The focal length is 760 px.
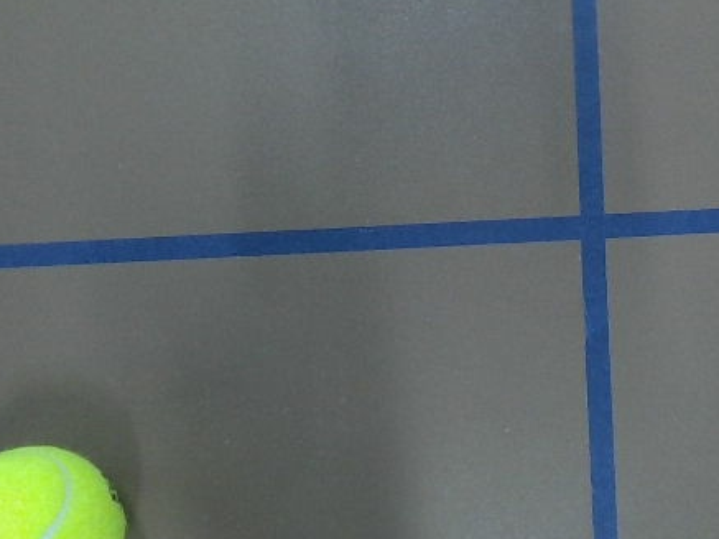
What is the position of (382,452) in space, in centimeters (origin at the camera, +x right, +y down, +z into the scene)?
(1.0, 7.8, 32.0)

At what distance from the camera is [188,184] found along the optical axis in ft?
1.091

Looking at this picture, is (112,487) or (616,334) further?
(112,487)

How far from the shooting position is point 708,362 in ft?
1.003

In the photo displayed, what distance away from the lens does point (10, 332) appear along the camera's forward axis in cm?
33.9

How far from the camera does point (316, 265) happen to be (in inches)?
12.81

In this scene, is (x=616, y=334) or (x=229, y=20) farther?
(x=229, y=20)

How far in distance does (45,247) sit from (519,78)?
0.214 meters

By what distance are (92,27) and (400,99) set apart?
136mm

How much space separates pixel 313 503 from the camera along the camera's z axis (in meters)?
0.322

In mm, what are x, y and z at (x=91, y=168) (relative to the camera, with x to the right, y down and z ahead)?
(-114, -43, 337)

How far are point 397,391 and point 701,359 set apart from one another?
12.8cm

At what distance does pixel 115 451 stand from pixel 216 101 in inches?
6.14

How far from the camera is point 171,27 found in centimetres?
33.5

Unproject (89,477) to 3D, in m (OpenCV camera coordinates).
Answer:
(-0.102, 0.079, 0.295)

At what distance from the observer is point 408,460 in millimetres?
318

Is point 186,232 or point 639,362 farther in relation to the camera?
point 186,232

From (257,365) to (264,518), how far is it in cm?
6.5

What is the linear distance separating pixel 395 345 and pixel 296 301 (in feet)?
0.151

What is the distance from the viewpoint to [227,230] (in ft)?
1.083

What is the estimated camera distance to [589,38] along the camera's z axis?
0.315m
